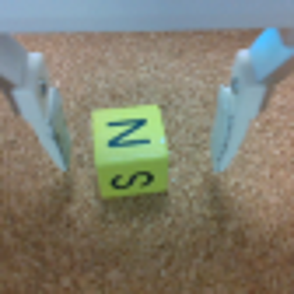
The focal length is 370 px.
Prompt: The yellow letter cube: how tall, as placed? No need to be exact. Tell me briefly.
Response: Its top is 0.04m up.

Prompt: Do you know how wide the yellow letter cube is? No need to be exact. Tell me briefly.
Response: Around 0.03m across.

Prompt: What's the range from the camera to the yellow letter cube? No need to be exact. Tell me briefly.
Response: 0.17m or so.

